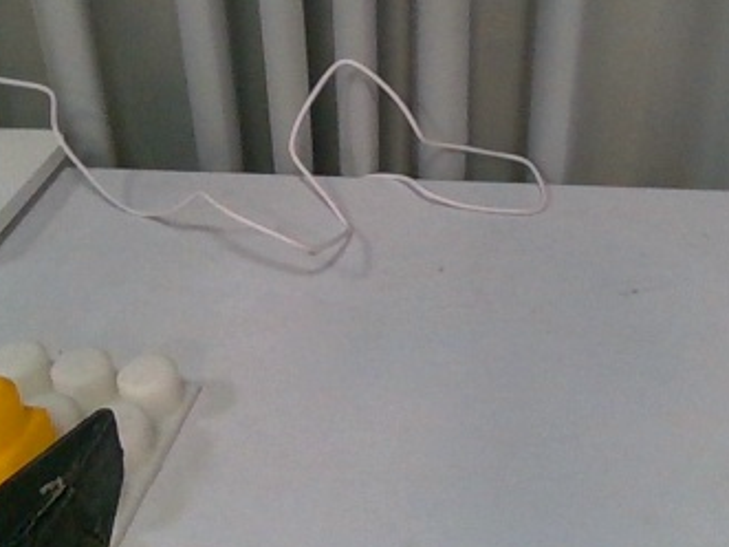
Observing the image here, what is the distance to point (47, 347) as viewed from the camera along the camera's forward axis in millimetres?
445

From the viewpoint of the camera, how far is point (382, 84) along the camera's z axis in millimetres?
561

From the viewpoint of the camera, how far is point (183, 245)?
523mm

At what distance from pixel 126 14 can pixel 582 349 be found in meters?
0.396

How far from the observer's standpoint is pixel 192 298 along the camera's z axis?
47.7 centimetres

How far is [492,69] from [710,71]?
0.146 m

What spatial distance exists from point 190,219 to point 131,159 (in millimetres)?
151

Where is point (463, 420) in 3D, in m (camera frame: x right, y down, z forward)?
(0.044, 0.065, 0.391)

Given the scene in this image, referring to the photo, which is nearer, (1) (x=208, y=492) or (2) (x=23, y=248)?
(1) (x=208, y=492)

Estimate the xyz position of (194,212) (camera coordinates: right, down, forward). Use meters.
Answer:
(-0.107, -0.039, 0.557)

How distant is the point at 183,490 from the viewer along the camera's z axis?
0.362m

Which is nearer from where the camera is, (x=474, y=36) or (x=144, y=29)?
(x=474, y=36)

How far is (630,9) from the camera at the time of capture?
0.552m

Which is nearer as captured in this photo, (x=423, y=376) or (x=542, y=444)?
(x=542, y=444)

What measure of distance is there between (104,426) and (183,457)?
0.954ft

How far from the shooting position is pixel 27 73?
64.5 cm

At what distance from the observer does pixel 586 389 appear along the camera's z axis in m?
0.405

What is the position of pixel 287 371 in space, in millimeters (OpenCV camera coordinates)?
(-36, 46, 423)

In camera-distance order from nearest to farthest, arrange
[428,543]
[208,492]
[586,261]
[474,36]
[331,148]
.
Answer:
[428,543] → [208,492] → [586,261] → [474,36] → [331,148]

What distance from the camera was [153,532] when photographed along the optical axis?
1.127ft

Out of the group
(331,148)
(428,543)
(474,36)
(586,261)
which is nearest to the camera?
(428,543)

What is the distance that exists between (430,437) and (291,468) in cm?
6.1

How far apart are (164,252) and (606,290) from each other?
253mm
